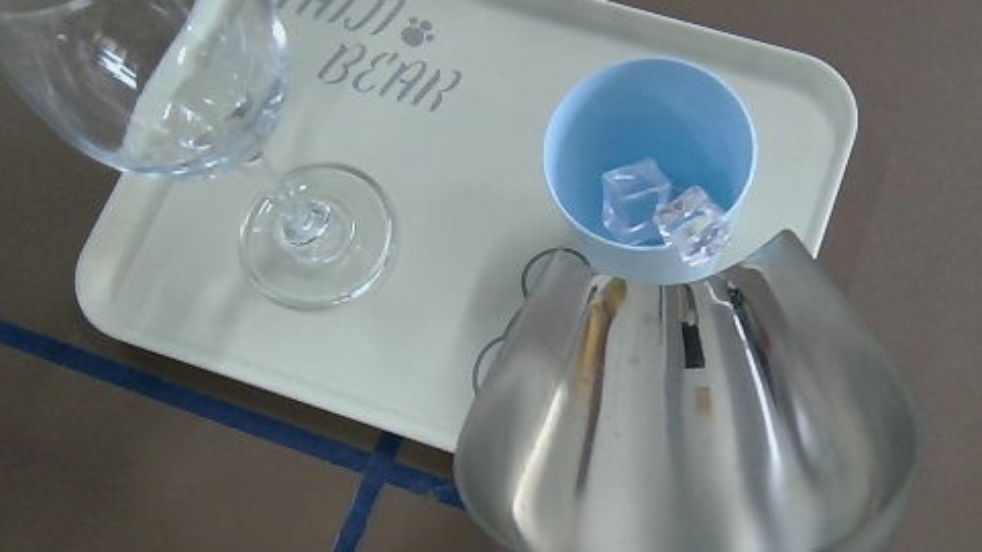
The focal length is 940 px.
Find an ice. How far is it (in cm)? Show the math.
Location: (636, 188)
Opposite edges: (605, 202), (670, 199)
Size in the image = √((670 − 605)² + (202 − 199)²) = 65 px
Real size ≈ 2.7 cm
Distance = focal length × real size ÷ size in the image = 940 × 2.7 ÷ 65 = 39.0 cm
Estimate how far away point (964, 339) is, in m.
0.402
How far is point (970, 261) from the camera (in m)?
0.410
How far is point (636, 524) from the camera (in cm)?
18.0
